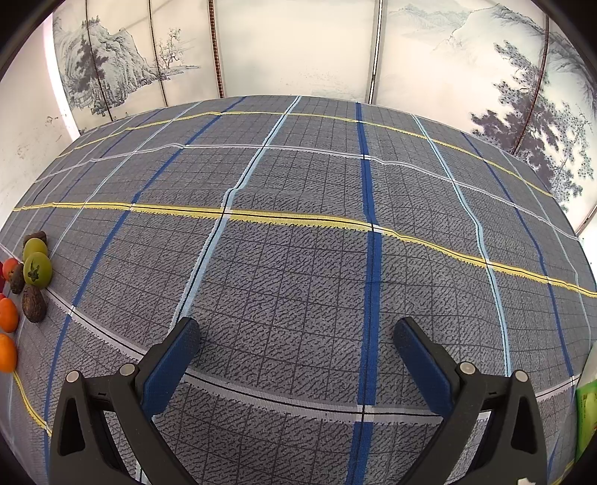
Between the spot at pixel (278,97) and the spot at pixel (136,108), the one lying at greater depth is the spot at pixel (136,108).
The spot at pixel (212,111) has a depth from the camera of 31.2 cm.
Measured in 3D, the distance from the spot at pixel (262,90) to the spot at pixel (225,65) is 16.5 cm.
The spot at pixel (472,292) is at a depth of 12.1 cm.
Depth-wise, of the spot at pixel (262,90) and the spot at pixel (288,193), the nearer is the spot at pixel (288,193).
Relative to the camera, the spot at pixel (225,65) sits at a depth of 53.4 cm.
The straight-line distance between the spot at pixel (278,97) and the spot at pixel (136,108) is 111.0 cm.
